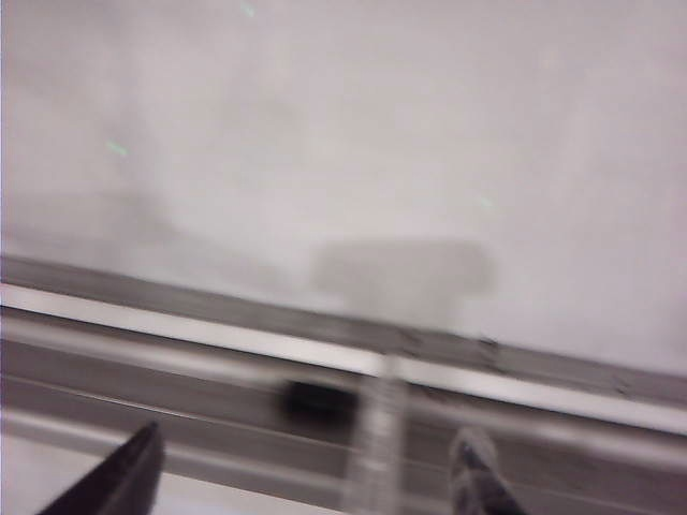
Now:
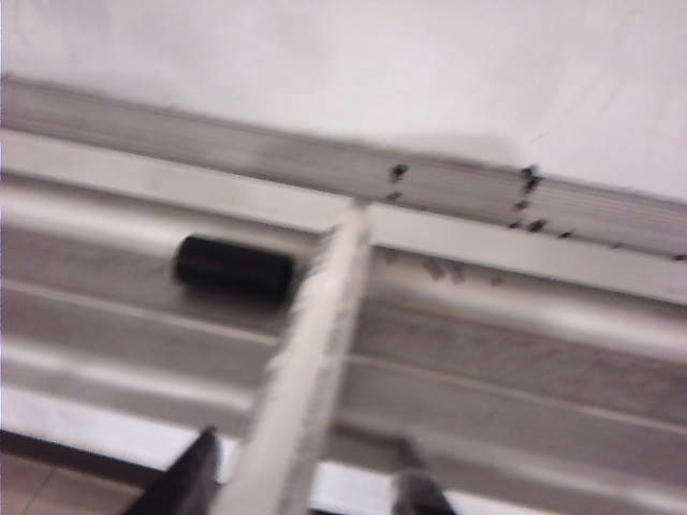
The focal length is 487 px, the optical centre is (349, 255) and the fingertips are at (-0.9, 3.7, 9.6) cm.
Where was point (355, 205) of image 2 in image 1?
[385, 355]
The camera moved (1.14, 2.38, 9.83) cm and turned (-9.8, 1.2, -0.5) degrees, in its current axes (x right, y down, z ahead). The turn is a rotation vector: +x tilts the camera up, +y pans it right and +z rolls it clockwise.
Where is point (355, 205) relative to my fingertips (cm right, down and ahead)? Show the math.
In image 1: (385, 355)
Lens distortion: small
Without the rotation = (385, 355) rotated by (9.8, -1.2, 0.5) degrees = (374, 271)
Shift in y = 271 - 205 = 66 px
Pixels from centre = 271 - 255 = 16 px
Depth = (focal length * move down - pixels from centre * move ahead) / shift = (487 * 2.38 - 16 * 9.83) / 66 = (1159.06 - 157.28) / 66 = 1001.78 / 66 = 15.2 cm
Right of the camera = (x - centre x) * depth / focal length = (355 - 349) * 15.2 / 487 = 0.2 cm
Down from the camera = (y - centre y) * depth / focal length = (205 - 255) * 15.2 / 487 = -1.6 cm
Offset = (right, down, depth) - fingertips = (0.2, -1.6, 15.2) - (-0.9, 3.7, 9.6) = (1.1, -5.3, 5.6) cm
Between the fingers? no
